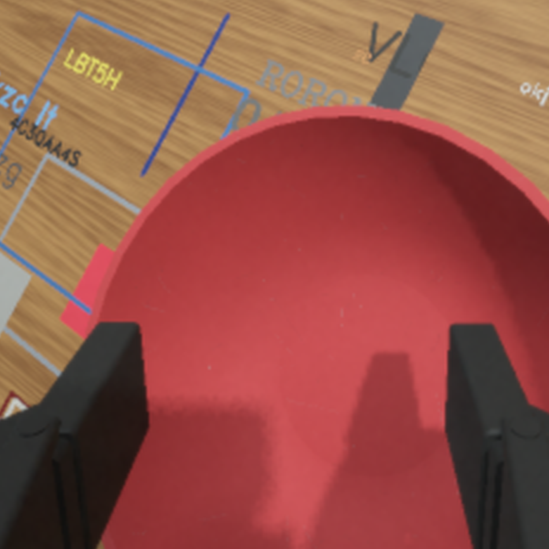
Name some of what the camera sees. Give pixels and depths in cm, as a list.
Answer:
- bowl (337, 401): 20.0 cm

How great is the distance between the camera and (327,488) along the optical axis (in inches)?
7.85

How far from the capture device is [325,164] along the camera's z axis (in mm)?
182

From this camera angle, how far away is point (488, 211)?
0.161m

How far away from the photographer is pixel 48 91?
0.875 feet

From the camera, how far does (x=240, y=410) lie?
0.209 metres

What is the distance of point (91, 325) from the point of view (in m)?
0.189

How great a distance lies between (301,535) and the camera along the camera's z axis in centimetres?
19.4
